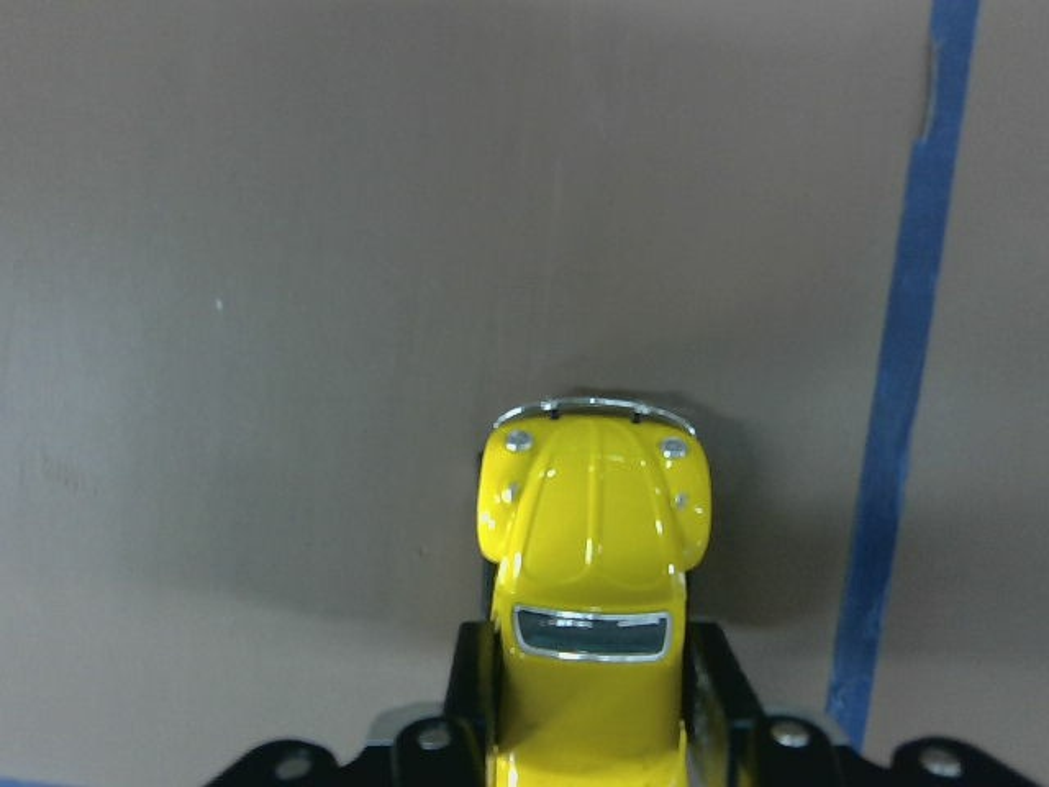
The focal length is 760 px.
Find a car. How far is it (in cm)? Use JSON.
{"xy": [595, 484], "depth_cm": 14.7}
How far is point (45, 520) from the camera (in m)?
0.175
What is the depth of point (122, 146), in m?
0.166
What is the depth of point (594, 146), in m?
0.165
